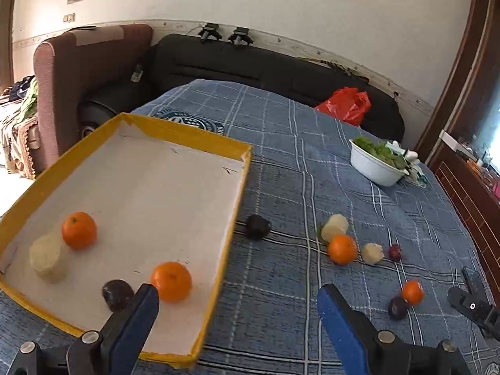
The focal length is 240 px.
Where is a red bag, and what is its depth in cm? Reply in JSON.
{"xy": [348, 105], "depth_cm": 102.7}
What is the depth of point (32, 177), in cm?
119.6
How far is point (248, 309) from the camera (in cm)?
21.9
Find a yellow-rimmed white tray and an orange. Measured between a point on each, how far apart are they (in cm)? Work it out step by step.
Yellow-rimmed white tray: pixel (159, 185), depth ≈ 30.5 cm
Orange: pixel (170, 278), depth ≈ 18.9 cm
Difference in the image plane ≈ 10.5 cm
Depth difference = 30.5 − 18.9 = 11.6 cm
Distance = √(difference in the image plane² + depth difference²) = √(10.5² + 11.6²) = 15.6 cm
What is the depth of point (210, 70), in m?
1.36
